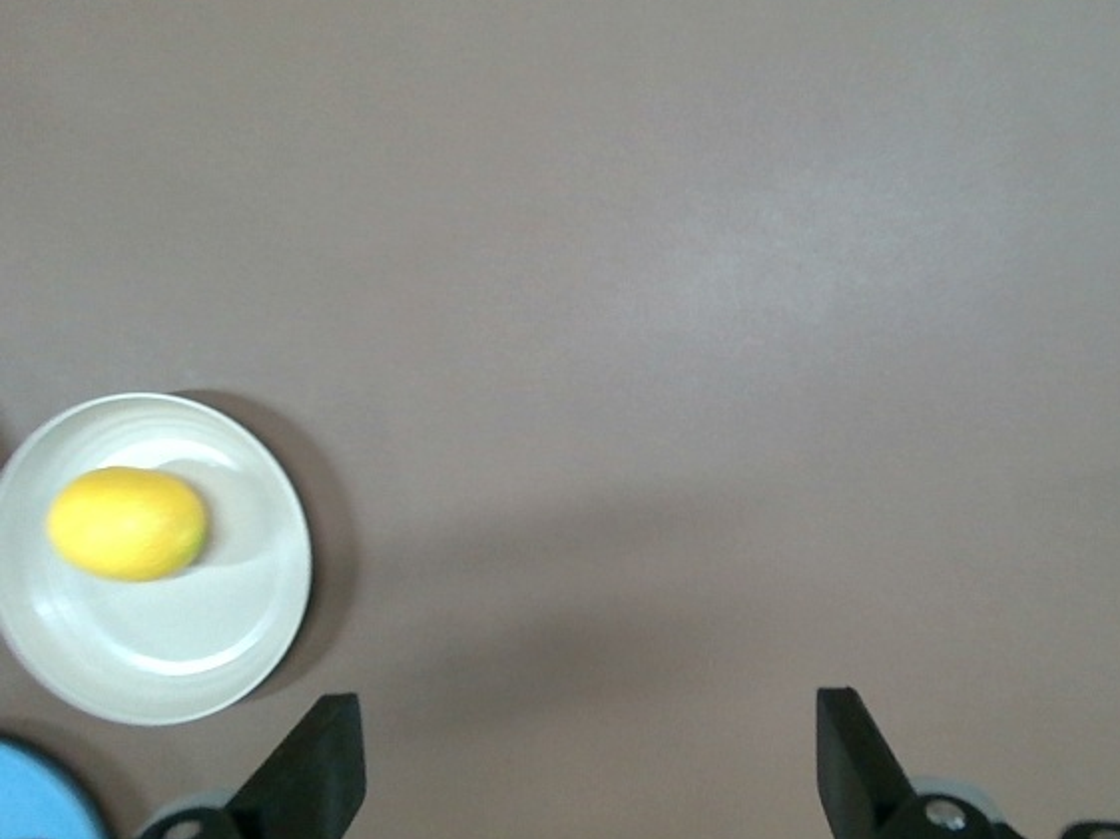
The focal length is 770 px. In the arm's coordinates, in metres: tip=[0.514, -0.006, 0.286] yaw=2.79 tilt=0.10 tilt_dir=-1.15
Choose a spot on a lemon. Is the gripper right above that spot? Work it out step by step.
Lemon: pixel (126, 525)
Going straight down, the gripper lands at: (655, 499)
Gap right in the picture ≈ -0.286 m
Gap up in the picture ≈ -0.006 m
Picture right, in the arm's axes = (cos(yaw), sin(yaw)) = (cos(2.79), sin(2.79)) = (-0.939, 0.344)
Picture up, in the arm's axes = (-sin(yaw), cos(yaw)) = (-0.344, -0.939)
Move = gap right × picture right + gap up × picture up = -0.286 × (-0.939, 0.344) + (-0.006) × (-0.344, -0.939) = (0.271, -0.093) m
Goal = tip + move = (0.514, -0.006) + (0.271, -0.093) = (0.785, -0.099) m
Distance to move = √(0.271² + (-0.093)²) = 0.287 m
Lined up (within 0.02 m)? 0.287 ≥ 0.02, so no
